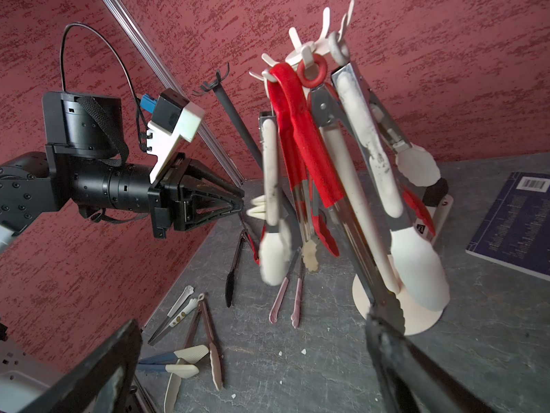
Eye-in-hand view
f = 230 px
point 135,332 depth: 0.087 m
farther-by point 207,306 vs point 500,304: 0.256 m
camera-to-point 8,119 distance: 0.504 m
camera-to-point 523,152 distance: 0.500 m
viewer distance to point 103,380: 0.070 m
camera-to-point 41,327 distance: 0.566 m
